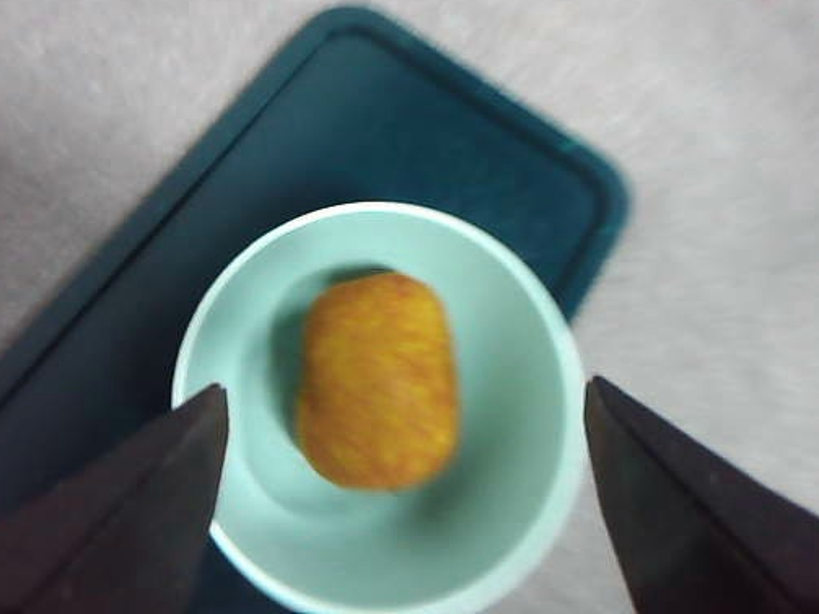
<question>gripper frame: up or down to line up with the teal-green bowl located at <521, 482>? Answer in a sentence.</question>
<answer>For pointing at the teal-green bowl located at <521, 482>, the required vertical shift in the gripper frame is down.</answer>
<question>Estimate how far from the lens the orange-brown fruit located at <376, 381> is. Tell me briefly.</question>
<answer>Estimated at 23.1 cm.</answer>
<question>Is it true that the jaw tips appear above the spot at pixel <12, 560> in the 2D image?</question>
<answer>Yes.</answer>
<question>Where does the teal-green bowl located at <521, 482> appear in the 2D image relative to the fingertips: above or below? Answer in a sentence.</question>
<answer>In the 2D image, the teal-green bowl located at <521, 482> is below the fingertips.</answer>
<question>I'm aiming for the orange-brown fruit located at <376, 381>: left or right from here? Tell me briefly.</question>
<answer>Should be left.</answer>
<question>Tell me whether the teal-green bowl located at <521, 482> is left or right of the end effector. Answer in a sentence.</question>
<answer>Pretty sure it's right.</answer>
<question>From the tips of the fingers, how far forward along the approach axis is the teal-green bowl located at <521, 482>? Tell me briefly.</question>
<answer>8.3 cm.</answer>
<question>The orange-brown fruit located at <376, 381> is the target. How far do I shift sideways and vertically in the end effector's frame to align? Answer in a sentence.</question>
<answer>Move the gripper 1.1 cm to the left and 5.6 cm down.</answer>
